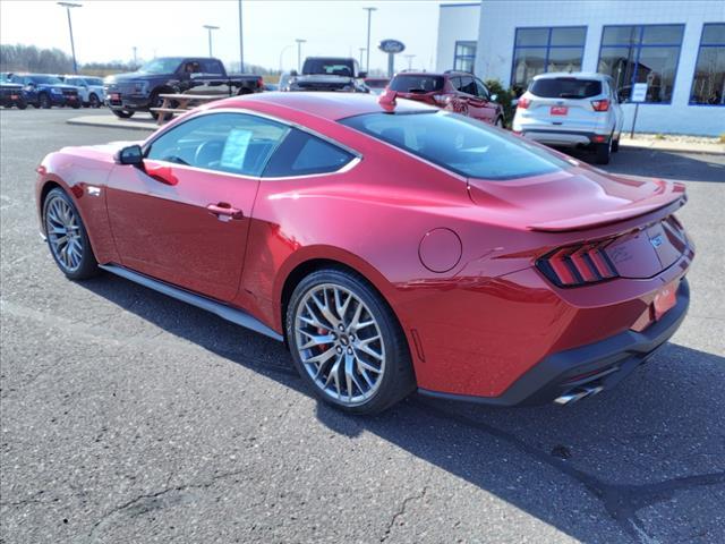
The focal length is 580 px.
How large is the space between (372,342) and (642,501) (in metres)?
1.29

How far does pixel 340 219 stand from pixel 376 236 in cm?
24

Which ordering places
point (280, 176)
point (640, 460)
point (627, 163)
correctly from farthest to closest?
point (627, 163) > point (280, 176) > point (640, 460)

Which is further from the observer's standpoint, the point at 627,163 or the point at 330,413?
the point at 627,163

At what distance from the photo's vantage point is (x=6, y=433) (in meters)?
2.76

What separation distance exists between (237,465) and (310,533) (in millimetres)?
531

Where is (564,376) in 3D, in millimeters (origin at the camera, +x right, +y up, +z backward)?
(782, -405, -2246)

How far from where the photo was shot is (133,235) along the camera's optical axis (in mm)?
3924

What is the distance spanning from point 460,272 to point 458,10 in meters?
27.9

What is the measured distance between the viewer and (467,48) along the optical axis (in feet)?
90.7

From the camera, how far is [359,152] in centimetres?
288

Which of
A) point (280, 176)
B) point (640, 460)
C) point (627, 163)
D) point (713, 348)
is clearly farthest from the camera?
point (627, 163)

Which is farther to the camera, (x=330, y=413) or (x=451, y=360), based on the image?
(x=330, y=413)

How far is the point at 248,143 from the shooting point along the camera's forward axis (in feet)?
11.0

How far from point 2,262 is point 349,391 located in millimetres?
3930

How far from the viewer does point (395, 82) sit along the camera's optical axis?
42.6 ft

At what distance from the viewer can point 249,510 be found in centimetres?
229

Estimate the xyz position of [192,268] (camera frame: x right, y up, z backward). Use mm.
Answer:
(-1038, 24, -3535)

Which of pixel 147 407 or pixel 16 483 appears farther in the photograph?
pixel 147 407

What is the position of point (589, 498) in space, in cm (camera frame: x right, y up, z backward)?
(92, -92, -236)

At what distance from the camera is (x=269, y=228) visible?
300cm

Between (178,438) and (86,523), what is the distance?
58cm

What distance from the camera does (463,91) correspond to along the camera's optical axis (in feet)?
42.4
